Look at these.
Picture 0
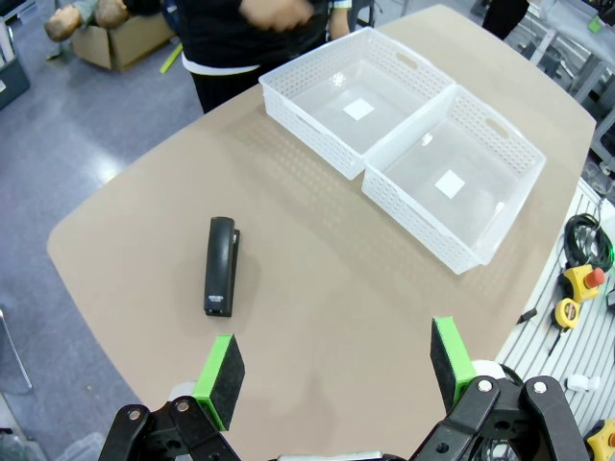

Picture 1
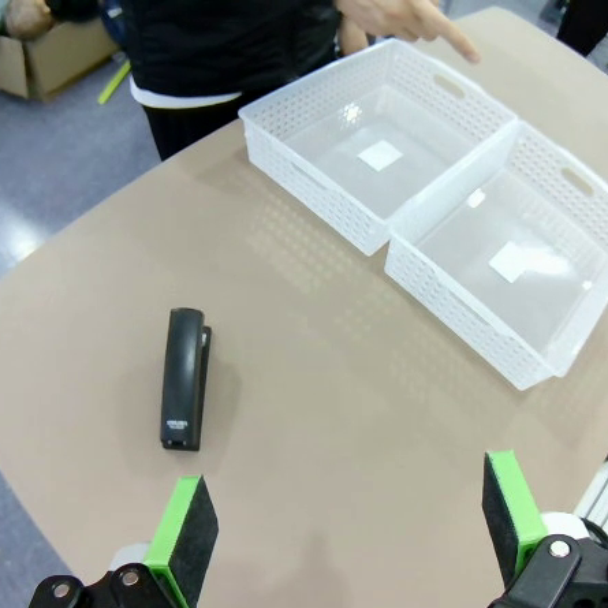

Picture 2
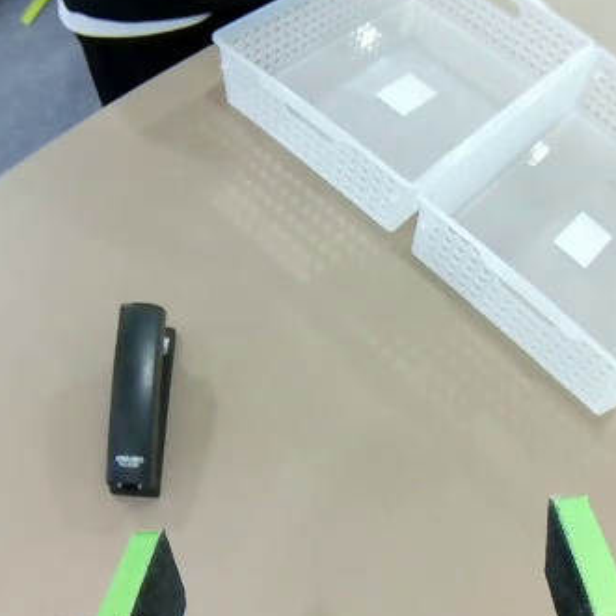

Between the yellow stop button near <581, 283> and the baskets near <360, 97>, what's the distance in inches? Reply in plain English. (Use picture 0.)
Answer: roughly 24.0 in
